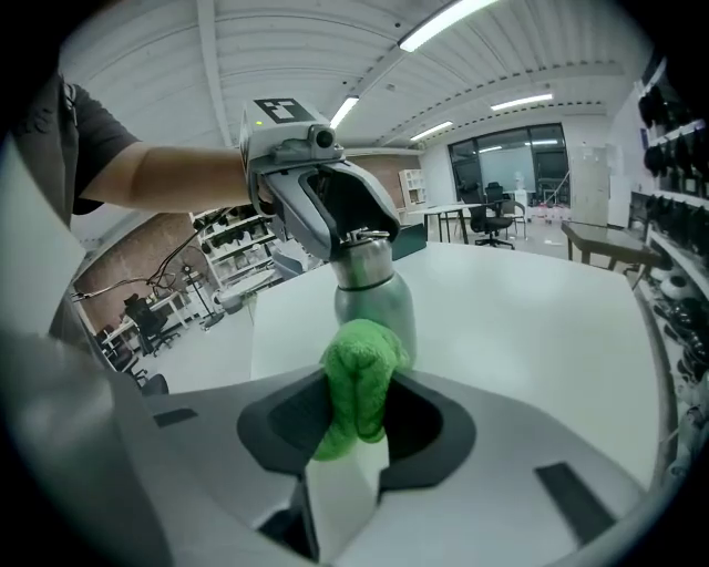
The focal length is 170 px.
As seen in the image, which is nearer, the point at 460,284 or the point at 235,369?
the point at 460,284

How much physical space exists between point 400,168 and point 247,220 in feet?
15.04

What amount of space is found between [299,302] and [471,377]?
36.7cm

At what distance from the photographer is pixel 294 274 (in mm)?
968

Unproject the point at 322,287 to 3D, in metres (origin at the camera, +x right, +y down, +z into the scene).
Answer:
(-0.095, 0.008, 0.439)

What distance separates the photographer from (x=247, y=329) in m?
2.04

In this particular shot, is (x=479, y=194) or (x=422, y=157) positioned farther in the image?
(x=422, y=157)

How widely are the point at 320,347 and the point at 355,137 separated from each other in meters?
5.12

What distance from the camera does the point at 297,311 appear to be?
1.174 feet

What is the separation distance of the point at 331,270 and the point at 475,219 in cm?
246.8

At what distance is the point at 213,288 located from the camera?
303.5cm

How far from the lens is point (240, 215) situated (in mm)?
2690

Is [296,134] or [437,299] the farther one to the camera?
[437,299]

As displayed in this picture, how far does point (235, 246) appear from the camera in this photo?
2797 millimetres

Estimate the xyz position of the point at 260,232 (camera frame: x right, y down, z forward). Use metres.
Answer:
(-1.921, -1.033, 2.943)

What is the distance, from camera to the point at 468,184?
81.12 inches

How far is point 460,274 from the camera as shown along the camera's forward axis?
31.8cm

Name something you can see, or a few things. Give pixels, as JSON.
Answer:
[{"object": "bunched green cloth", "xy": [357, 367]}]
